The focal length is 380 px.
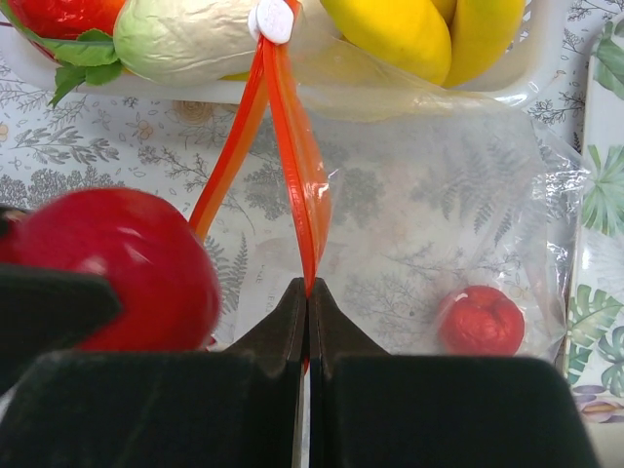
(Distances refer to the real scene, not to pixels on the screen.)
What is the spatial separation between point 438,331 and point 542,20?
0.225m

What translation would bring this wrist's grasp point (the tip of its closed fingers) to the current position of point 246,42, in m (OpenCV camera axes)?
(-0.033, -0.121, 0.048)

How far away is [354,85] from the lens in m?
0.221

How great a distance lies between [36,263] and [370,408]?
4.67 inches

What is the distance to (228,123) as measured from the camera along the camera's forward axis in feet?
1.111

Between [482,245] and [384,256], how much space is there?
0.080 m

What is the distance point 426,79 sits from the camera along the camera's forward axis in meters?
0.211

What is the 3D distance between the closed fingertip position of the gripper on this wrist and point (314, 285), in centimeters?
1.8

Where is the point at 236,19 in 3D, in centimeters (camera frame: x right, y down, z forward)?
(-3.8, -10.9, 18.8)

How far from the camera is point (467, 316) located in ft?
0.973

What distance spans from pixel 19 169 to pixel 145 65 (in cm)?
25.1

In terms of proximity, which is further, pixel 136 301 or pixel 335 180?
pixel 335 180

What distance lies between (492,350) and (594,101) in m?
0.214

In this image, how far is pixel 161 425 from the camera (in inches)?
1.20

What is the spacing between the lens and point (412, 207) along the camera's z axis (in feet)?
1.048

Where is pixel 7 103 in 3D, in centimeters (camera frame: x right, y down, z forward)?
(-29.2, -12.9, 36.3)

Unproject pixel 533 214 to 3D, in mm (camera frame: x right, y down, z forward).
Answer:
(180, -20, 309)

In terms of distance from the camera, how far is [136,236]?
0.116 m

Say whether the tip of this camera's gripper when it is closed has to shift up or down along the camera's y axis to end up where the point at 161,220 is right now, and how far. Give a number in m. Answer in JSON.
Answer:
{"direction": "up", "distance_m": 0.025}

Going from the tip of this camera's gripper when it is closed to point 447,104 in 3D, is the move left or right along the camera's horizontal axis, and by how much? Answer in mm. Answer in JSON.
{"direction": "right", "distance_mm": 78}

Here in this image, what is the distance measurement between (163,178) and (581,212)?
35.1 centimetres

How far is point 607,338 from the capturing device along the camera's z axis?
294 millimetres

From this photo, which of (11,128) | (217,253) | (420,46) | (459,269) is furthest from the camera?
(11,128)

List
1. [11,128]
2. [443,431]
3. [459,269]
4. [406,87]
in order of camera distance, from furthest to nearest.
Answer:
[11,128] → [459,269] → [406,87] → [443,431]

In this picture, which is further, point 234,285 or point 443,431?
point 234,285

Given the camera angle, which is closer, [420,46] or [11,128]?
[420,46]

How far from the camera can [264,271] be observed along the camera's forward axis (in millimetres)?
331
